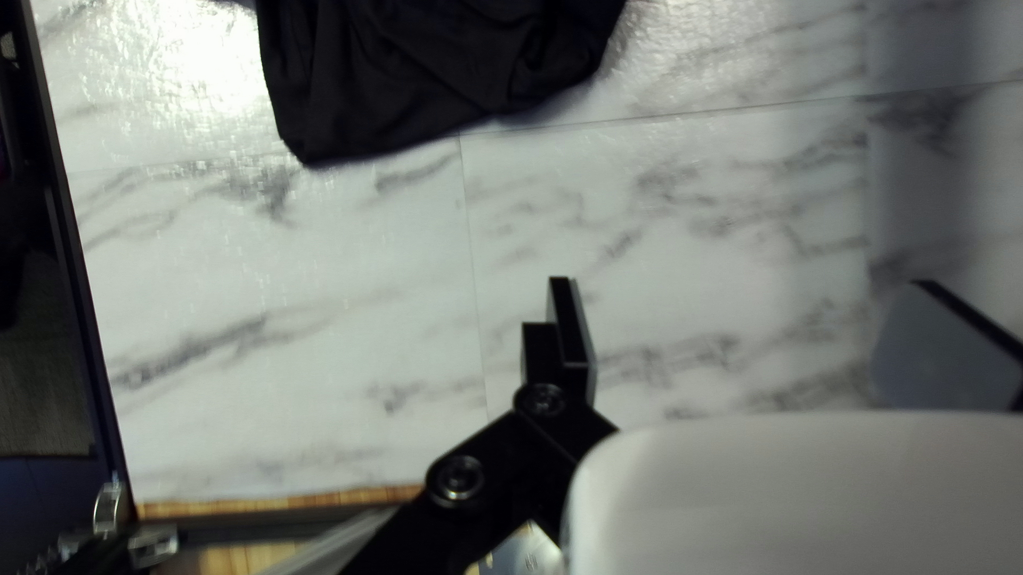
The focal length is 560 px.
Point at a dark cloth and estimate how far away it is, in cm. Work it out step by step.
Location: (389, 71)
Endpoints: (266, 81), (579, 81)
Size in the image = 579 - 266 = 313 px
Physical size ≈ 23.2 cm
Distance = focal length × physical size / size in the image = 560 × 23.2 / 313 = 41.5 cm
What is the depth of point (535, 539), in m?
0.459
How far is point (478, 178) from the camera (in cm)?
43.0
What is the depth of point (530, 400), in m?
0.106
